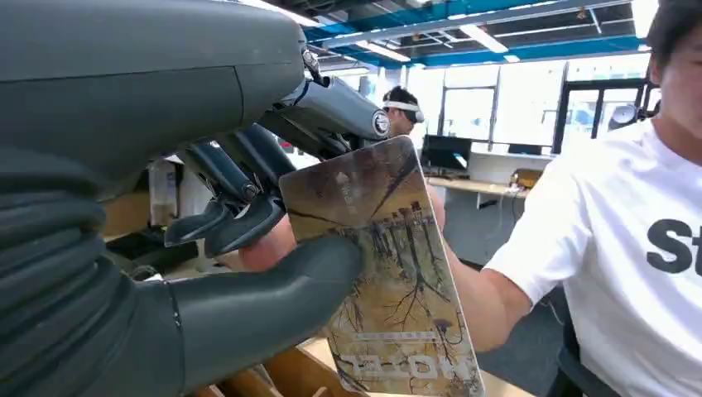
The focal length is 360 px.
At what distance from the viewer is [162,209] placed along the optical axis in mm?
770

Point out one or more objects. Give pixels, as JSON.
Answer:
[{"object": "card", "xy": [385, 273]}]
